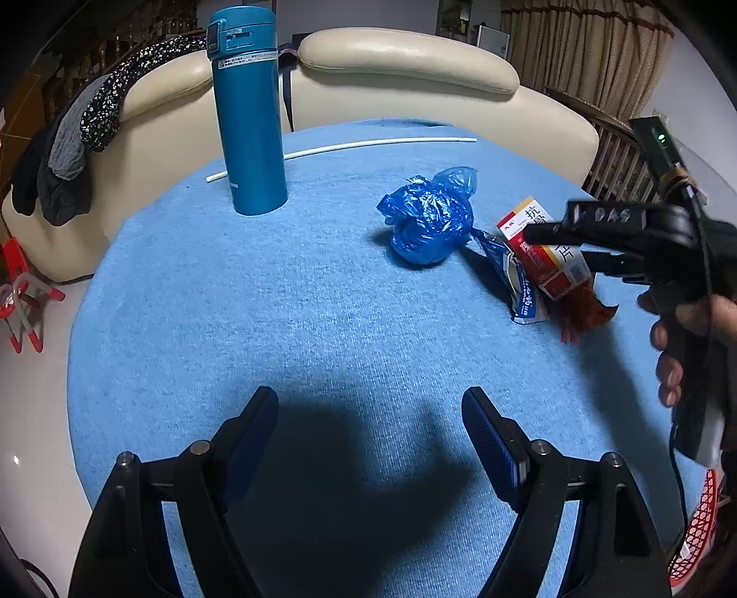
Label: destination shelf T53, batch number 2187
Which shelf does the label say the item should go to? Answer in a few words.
Shelf T53
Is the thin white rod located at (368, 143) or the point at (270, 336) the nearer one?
The point at (270, 336).
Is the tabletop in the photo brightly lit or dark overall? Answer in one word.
Bright
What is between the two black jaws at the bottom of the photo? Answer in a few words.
Nothing, they are open and empty
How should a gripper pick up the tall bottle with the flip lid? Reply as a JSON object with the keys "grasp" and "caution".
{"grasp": "close the jaws around the middle of the body and lift straight up", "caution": "keep it upright and avoid pressing the lid latch"}
